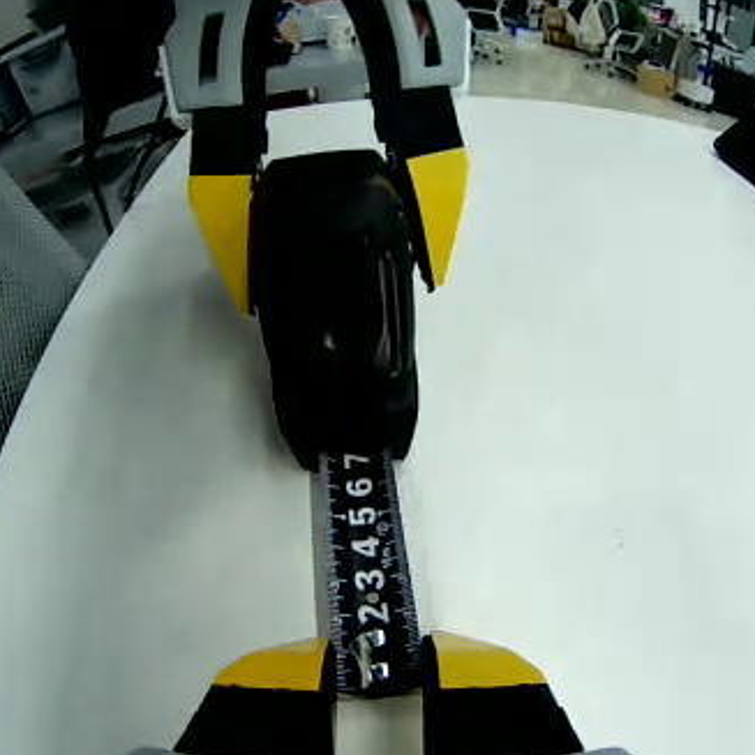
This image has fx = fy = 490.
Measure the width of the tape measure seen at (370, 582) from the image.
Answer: 0.9 inches
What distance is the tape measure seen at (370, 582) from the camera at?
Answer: 5.1 inches
